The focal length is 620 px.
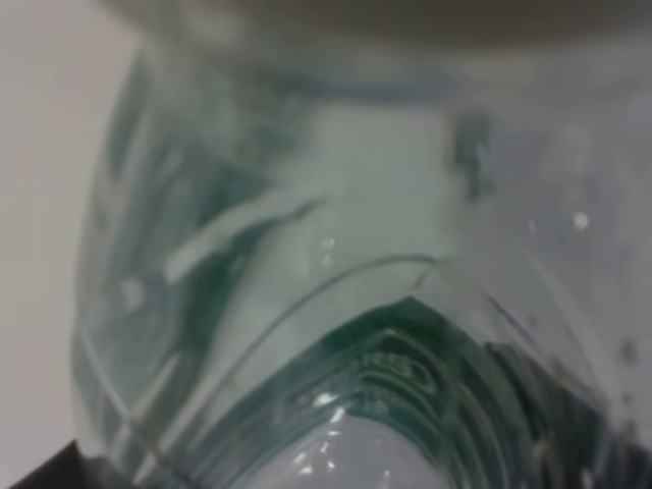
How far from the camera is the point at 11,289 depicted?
0.859ft

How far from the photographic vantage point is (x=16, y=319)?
263mm

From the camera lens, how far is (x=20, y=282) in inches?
10.36

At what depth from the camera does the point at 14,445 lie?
0.267m

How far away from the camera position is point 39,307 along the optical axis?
26.7cm
